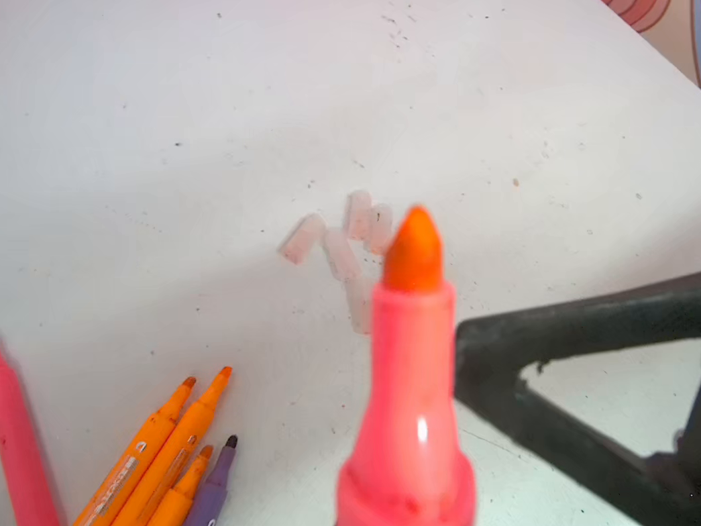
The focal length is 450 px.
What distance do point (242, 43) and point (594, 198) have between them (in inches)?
14.09

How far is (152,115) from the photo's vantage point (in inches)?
15.25

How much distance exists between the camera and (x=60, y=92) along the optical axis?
38.9 centimetres

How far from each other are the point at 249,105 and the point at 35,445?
274 mm

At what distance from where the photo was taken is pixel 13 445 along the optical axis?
10.13 inches

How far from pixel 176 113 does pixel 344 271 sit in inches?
7.57

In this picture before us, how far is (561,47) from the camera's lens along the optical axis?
0.502m

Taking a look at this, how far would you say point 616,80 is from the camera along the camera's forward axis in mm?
486

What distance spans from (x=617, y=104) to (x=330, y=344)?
0.407 m

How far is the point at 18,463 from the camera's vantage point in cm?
25.4

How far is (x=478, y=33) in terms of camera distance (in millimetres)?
495

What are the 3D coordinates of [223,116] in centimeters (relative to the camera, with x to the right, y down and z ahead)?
(-10.4, -11.6, 39.6)

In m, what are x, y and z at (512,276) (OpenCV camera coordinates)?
(0.132, 0.010, 0.350)

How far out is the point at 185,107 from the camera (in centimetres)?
39.5

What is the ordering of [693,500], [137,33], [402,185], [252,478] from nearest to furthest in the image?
[693,500], [252,478], [402,185], [137,33]

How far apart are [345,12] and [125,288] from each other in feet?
1.129

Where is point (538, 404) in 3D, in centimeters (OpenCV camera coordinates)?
(4.0, 2.8, 9.1)

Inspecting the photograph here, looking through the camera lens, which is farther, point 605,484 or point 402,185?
point 402,185

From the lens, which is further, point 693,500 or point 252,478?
point 252,478

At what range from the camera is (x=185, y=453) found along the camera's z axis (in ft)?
0.861

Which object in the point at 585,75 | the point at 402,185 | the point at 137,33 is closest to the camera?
the point at 402,185

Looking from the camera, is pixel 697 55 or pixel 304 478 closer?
pixel 304 478
